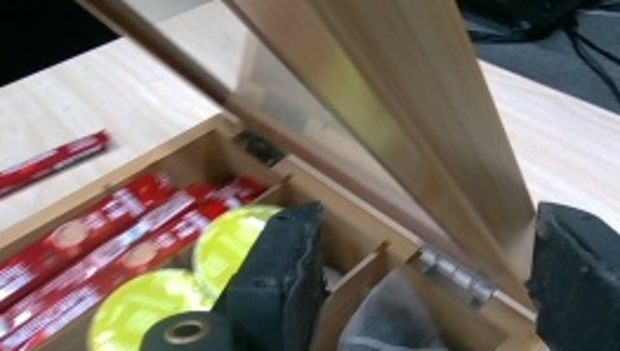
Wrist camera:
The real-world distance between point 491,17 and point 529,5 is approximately 17.3 cm.
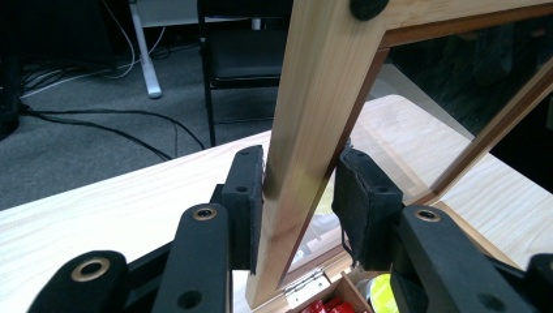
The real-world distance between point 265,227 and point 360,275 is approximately 17.3 cm.
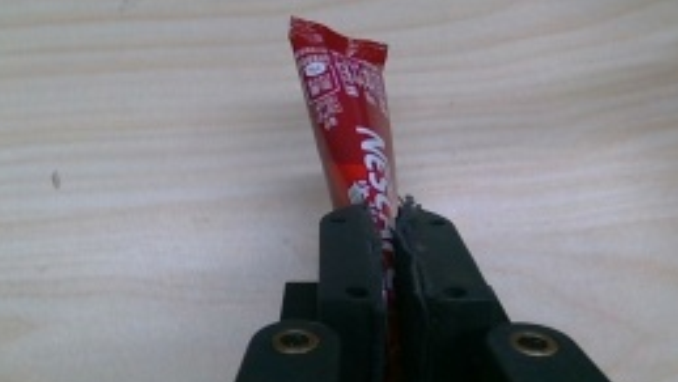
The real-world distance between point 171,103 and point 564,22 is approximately 14.2 cm.
